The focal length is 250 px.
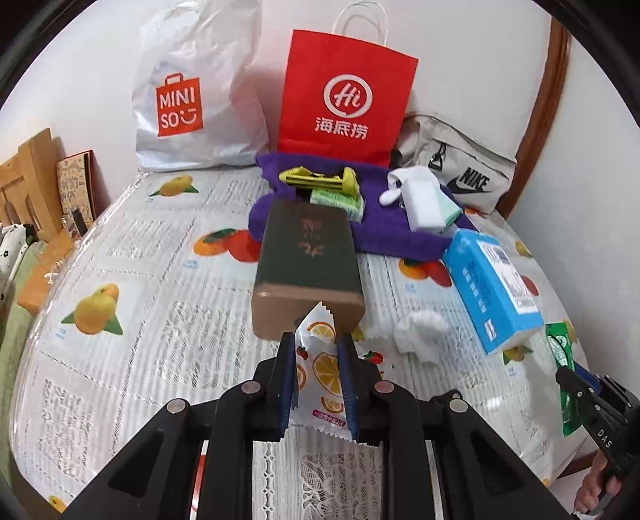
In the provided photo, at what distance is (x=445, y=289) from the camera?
0.931 ft

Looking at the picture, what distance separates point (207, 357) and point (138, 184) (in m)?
0.36

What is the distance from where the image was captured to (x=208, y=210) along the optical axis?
0.30m

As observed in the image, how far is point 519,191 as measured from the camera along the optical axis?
22.24 inches

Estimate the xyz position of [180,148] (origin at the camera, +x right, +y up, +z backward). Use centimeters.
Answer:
(-22.5, 21.5, -32.2)

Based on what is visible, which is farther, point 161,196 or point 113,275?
point 161,196

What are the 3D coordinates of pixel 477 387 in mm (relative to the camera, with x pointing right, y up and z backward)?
(167, -113, -196)

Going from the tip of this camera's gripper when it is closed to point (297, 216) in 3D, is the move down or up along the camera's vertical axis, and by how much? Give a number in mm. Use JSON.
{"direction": "up", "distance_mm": 91}

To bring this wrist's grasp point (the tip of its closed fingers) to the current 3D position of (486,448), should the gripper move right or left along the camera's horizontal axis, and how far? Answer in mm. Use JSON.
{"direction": "right", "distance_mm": 47}

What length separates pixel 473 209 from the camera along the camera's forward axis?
50.1cm

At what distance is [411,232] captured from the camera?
0.936 ft

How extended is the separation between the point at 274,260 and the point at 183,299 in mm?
105

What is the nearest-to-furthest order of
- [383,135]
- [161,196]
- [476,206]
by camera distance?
[161,196] → [383,135] → [476,206]

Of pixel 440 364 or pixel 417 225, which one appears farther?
pixel 417 225

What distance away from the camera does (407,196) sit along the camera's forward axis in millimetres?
340

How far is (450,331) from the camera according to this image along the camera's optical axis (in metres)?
0.24

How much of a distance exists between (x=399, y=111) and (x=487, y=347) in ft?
1.36

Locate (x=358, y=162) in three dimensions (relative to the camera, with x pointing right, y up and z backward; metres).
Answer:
(0.078, 0.213, -0.414)

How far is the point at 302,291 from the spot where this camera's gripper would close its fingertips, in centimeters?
4.3

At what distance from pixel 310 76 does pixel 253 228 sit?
0.30 metres

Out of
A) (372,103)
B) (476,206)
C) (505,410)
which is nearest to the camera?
(505,410)

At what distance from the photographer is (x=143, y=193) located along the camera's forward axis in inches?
12.22

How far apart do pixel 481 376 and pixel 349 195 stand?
0.28m

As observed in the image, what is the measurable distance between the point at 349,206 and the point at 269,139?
26.1cm

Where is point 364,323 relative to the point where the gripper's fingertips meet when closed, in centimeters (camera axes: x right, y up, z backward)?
(4.7, -0.9, -10.1)

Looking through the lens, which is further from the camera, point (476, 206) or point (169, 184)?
point (476, 206)

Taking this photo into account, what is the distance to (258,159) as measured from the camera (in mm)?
368
